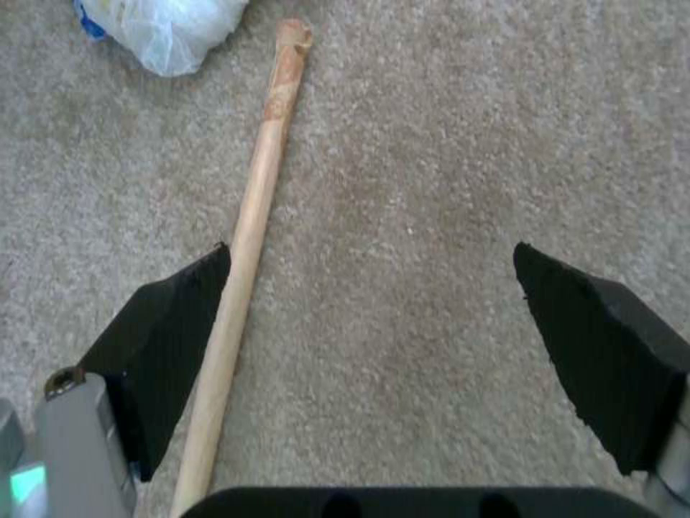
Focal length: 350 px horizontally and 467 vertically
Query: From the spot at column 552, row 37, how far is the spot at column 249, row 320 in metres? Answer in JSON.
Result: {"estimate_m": 0.190}
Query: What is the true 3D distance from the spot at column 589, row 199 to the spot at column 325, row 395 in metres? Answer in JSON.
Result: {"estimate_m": 0.145}
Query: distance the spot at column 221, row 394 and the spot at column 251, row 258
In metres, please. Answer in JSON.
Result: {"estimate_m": 0.053}
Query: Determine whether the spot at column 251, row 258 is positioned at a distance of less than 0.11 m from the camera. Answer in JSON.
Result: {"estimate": false}
